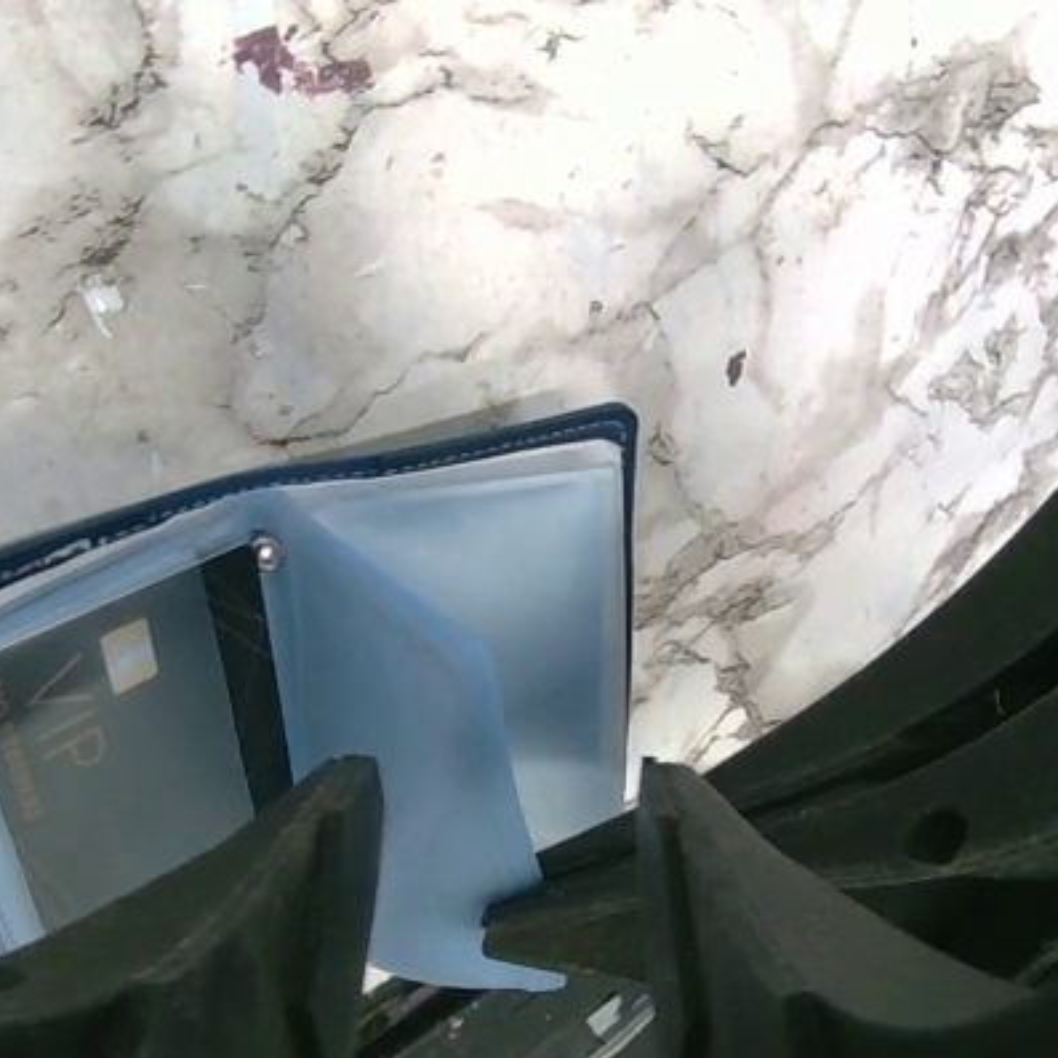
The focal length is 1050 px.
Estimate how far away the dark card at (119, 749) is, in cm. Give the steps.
Physical span: about 5.0 cm
Opposite edges: (1, 800), (274, 684)
Span in pixels = sqrt((274 - 1)^2 + (800 - 684)^2) = 297 px
Depth = focal length * physical span / span in pixels = 1050 * 5.0 / 297 = 17.7 cm
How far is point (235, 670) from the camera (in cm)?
18.6
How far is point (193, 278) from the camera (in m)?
0.167
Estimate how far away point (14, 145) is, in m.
0.142
